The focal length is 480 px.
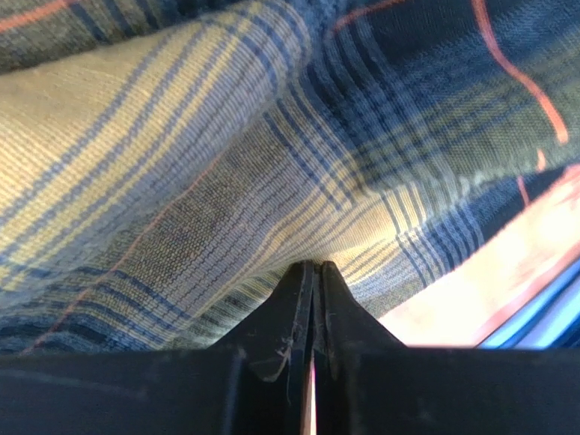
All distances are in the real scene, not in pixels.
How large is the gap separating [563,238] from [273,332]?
0.212 metres

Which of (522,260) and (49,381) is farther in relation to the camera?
(522,260)

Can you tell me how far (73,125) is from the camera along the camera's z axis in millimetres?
93

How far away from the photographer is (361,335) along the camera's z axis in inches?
3.27

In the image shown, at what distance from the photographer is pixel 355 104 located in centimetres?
12.8

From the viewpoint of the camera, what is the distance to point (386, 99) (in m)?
0.127

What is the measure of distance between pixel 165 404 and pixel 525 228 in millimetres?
215

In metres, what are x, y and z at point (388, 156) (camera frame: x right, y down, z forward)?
(0.027, -0.017, 0.130)

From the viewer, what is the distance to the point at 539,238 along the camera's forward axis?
0.745 ft

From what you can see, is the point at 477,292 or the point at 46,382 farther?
the point at 477,292

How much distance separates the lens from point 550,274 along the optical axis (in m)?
0.258

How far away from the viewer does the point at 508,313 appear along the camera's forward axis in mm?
264

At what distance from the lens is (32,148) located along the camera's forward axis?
0.298 ft

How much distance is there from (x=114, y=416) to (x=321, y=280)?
0.282ft

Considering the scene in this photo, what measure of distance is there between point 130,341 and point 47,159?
0.063 m

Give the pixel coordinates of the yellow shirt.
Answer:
(179, 131)

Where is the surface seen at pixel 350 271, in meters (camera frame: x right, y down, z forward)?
(0.019, 0.017, 0.151)

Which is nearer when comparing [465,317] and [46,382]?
[46,382]
